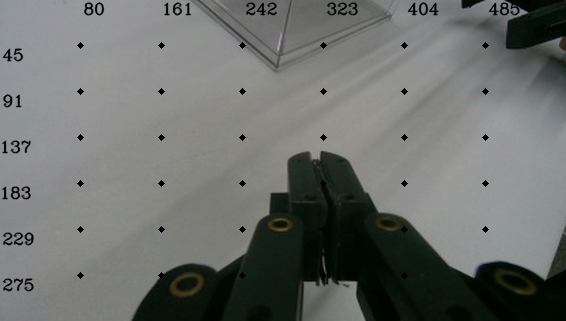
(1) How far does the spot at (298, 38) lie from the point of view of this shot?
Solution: 23.6 cm
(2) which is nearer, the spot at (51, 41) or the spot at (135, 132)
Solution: The spot at (135, 132)
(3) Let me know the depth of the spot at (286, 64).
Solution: 21.5 cm
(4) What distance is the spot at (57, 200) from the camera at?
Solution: 13.1 cm
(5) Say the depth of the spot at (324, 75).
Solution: 21.6 cm
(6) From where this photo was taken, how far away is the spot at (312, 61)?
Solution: 22.2 cm
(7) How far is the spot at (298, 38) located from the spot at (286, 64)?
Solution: 3.7 cm
